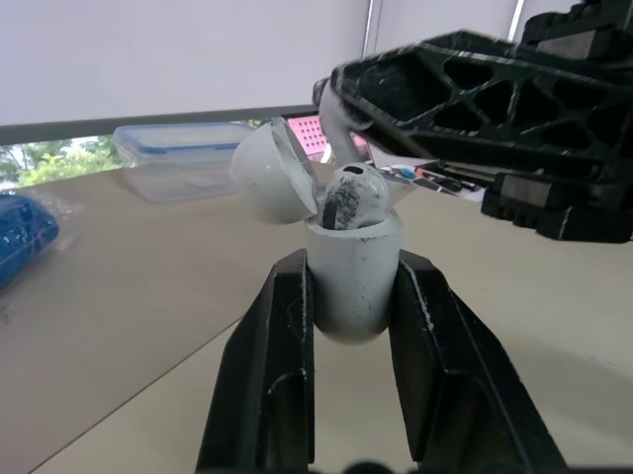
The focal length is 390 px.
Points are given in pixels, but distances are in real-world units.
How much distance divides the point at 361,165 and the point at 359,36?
3.793 ft

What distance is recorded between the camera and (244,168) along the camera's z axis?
0.072 meters

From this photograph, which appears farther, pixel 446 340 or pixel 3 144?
pixel 3 144

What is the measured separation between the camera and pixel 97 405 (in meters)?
0.210

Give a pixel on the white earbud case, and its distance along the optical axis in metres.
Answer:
(352, 295), 0.078 metres

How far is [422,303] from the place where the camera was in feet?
0.231

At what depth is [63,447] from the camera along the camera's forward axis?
187mm

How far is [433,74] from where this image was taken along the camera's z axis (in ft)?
0.247

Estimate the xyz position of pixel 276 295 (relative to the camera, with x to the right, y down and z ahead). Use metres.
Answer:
(-0.008, 0.011, 0.073)

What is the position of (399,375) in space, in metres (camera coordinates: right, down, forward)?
(0.016, 0.027, 0.077)

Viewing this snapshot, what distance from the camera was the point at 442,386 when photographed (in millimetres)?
60

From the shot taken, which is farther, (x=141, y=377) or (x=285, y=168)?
(x=141, y=377)

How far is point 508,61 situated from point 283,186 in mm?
50

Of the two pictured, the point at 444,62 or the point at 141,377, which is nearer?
the point at 444,62

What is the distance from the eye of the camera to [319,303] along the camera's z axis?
8.3 centimetres

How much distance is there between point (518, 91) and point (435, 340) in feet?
0.172

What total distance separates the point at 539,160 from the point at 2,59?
70.8cm

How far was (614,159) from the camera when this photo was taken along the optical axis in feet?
0.274
